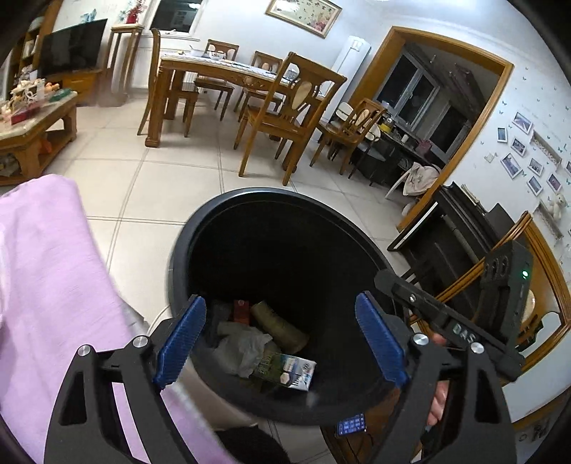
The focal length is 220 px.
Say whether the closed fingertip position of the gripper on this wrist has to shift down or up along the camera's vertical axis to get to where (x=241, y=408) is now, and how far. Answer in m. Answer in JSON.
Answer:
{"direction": "down", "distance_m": 0.067}

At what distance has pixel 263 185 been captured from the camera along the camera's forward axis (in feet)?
5.386

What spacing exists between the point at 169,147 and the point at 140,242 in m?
1.003

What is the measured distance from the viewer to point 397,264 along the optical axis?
171.9cm

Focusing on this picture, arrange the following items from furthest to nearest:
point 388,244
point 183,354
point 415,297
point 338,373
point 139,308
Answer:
point 388,244 > point 139,308 > point 338,373 > point 415,297 > point 183,354

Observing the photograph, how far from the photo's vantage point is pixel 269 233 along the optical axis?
29.5 cm

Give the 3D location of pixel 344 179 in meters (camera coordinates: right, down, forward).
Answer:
(0.761, -0.693, 2.462)

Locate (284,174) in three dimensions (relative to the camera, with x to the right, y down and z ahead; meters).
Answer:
(0.036, -0.571, 1.897)

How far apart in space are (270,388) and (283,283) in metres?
0.169

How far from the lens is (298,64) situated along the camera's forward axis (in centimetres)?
100.4

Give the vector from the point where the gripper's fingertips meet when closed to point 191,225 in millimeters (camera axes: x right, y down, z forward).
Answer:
(-79, -47, 53)

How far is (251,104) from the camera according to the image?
2606 mm

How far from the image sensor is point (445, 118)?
3227mm

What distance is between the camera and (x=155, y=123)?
1.318 meters

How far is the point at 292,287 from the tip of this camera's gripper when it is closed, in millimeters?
229

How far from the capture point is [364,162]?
8.771ft

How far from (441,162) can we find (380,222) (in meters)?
3.090

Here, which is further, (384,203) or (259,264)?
(384,203)

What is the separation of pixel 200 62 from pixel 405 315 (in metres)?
1.654

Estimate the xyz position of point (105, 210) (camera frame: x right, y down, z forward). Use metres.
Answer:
(-0.962, -0.155, 0.917)

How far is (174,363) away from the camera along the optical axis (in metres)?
0.071

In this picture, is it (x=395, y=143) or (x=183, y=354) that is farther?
(x=395, y=143)

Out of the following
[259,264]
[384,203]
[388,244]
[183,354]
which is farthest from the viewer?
[384,203]

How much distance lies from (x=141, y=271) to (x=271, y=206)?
84.0 cm

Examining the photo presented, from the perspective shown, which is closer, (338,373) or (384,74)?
(338,373)

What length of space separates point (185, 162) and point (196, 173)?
0.158 m

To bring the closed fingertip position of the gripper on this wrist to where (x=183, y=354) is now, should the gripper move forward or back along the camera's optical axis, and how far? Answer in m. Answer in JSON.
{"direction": "back", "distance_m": 0.050}
